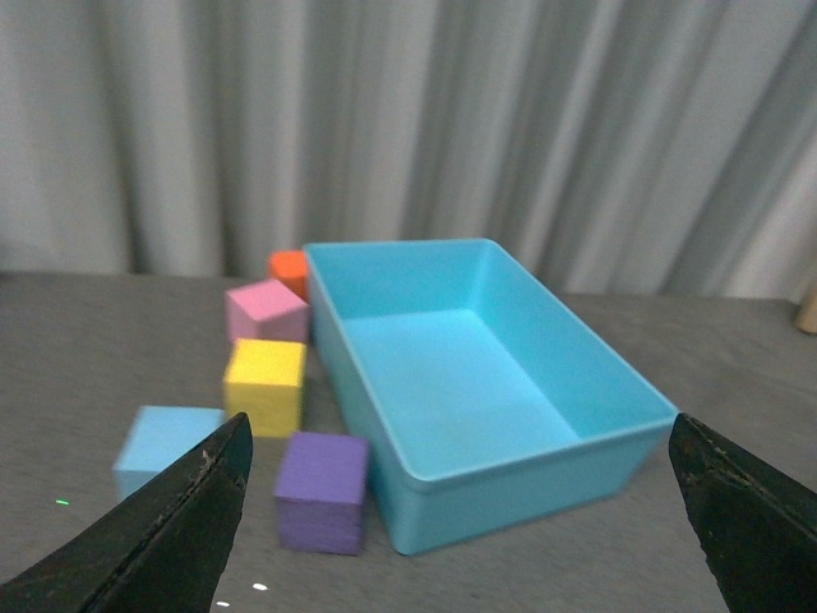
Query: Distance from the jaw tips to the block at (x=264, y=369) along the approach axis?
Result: Approximately 0.272 m.
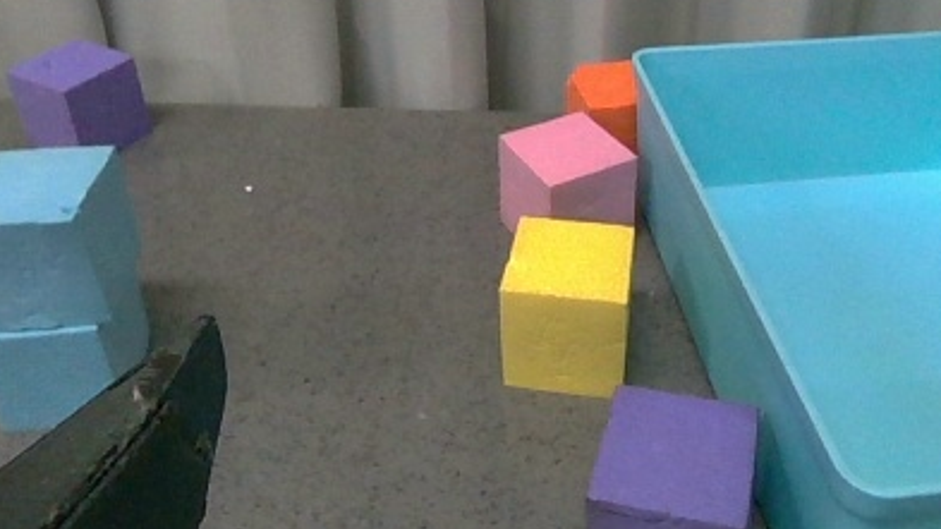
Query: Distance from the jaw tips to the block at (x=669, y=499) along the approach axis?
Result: Approximately 0.157 m.
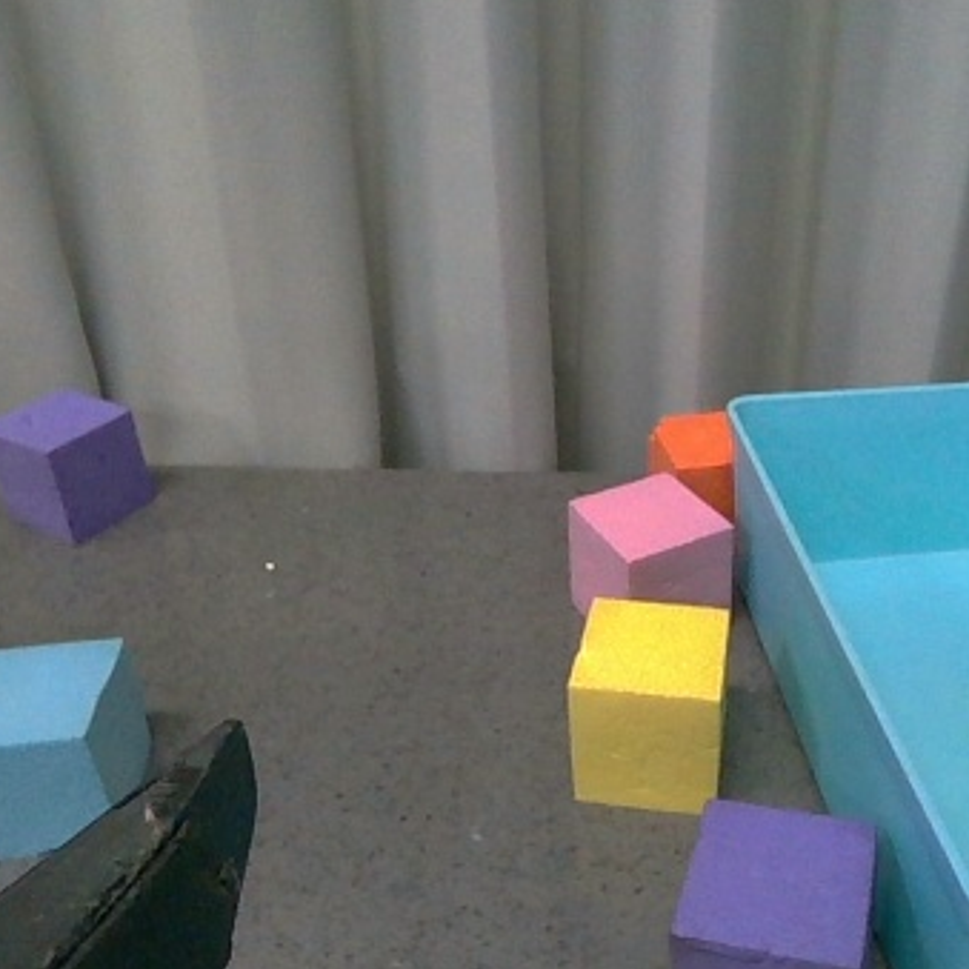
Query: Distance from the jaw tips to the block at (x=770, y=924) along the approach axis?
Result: Approximately 0.161 m.
